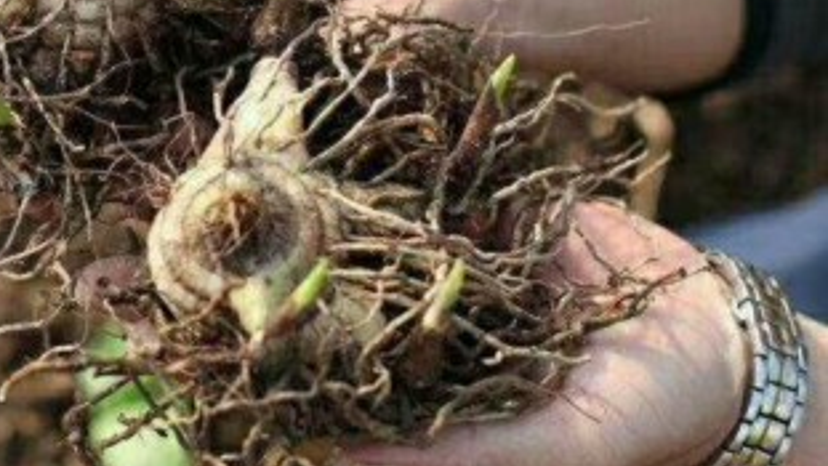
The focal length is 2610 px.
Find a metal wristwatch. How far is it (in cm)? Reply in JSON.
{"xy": [760, 398], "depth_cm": 70.1}
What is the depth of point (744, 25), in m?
0.877
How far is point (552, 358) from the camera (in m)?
0.684
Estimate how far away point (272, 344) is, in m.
0.672
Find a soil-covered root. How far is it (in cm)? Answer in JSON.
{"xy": [371, 248], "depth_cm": 68.8}
